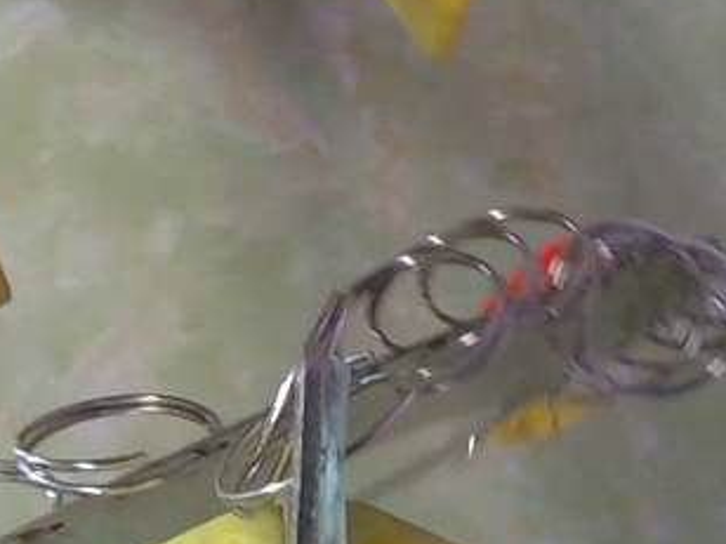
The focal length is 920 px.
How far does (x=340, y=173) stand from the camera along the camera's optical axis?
0.345 meters

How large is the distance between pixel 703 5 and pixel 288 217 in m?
0.201

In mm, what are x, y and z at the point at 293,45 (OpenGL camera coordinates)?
(-28, 90, -358)

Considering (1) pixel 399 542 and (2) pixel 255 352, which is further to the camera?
(2) pixel 255 352

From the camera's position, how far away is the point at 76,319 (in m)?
0.315

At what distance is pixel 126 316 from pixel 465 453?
0.126 meters

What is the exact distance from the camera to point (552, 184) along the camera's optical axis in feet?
1.167

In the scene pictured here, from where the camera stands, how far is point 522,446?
325 mm

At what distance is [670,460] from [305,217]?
0.152 metres

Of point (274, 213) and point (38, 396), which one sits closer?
point (38, 396)

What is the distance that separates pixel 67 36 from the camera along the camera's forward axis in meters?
0.346

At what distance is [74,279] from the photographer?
319mm

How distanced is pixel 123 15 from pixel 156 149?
61 mm

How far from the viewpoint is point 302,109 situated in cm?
35.1

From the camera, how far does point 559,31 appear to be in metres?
0.377

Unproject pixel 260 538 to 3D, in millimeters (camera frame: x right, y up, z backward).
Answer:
(-9, -24, -85)

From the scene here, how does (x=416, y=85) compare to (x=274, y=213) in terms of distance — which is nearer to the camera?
(x=274, y=213)

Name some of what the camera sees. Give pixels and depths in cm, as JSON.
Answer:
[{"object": "flat silvery-grey key", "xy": [317, 502], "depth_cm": 7.5}]
